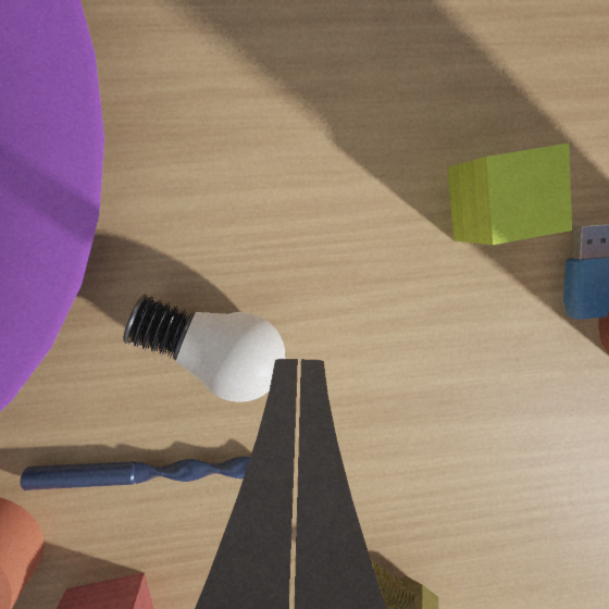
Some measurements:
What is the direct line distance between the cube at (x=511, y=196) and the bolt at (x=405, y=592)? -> Straight line: 15 cm.
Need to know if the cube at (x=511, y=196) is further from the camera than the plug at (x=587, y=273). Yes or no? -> no
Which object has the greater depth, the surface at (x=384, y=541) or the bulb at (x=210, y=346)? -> I'd go with the surface at (x=384, y=541).
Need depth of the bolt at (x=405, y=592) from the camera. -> Roughly 17 cm.
